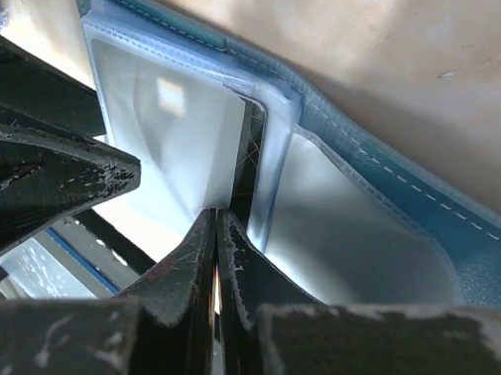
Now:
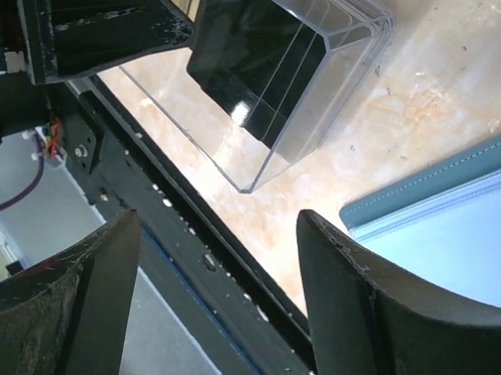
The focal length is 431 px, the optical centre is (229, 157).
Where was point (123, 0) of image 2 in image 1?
moved
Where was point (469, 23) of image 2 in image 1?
out of view
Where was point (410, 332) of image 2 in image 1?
on the gripper
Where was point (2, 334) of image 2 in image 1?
on the gripper
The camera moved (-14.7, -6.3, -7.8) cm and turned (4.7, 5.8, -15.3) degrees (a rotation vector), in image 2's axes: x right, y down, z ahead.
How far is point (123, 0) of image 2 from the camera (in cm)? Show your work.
Same point in image 1: it moved, so can't triangulate
Depth by eye ≈ 19.1 cm
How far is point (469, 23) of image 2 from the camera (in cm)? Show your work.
Same point in image 1: out of view, so can't triangulate
Depth by eye ≈ 17.9 cm
